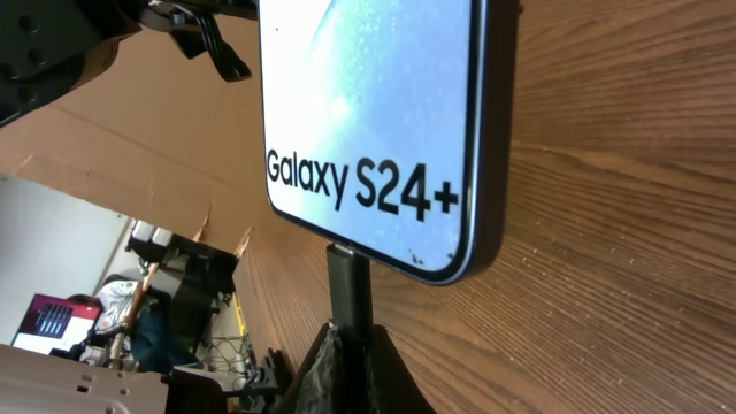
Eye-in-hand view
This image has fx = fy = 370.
The spot at (576, 193) and the spot at (90, 87) differ in depth, and the closer of them is the spot at (576, 193).
As the crow flies, the spot at (90, 87) to the spot at (306, 50) is 84.8 cm.
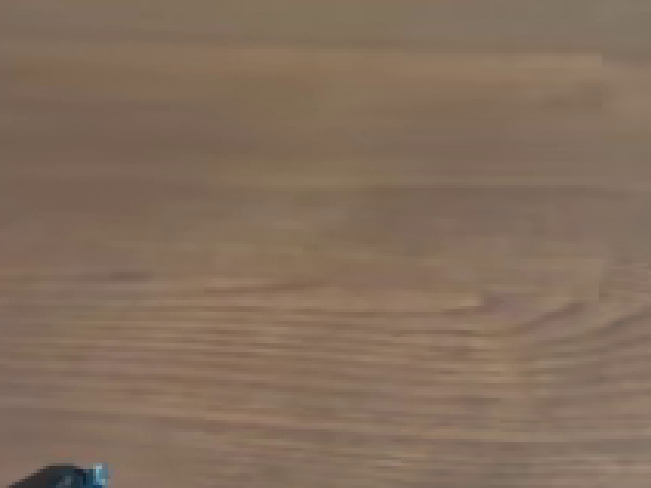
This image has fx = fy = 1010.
The spot at (393, 251) and the spot at (424, 399) differ in depth, and the closer of them is the spot at (424, 399).
As the crow flies, the spot at (553, 313) to the spot at (424, 399) is 6.6 cm.
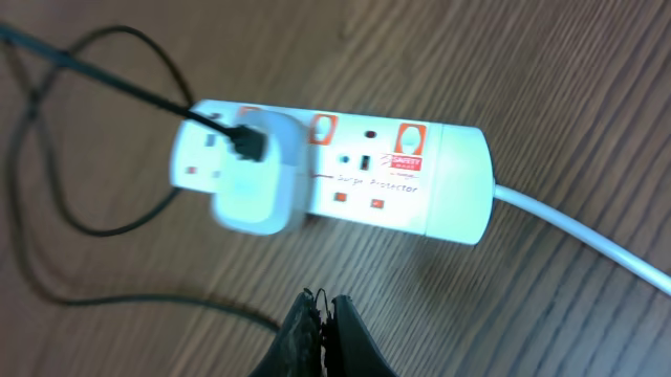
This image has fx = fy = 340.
The spot at (164, 201) and the spot at (631, 139) differ in depth, and the closer of them is the spot at (631, 139).
As the crow flies, the spot at (130, 52) to the spot at (174, 49) is 4.7 cm.
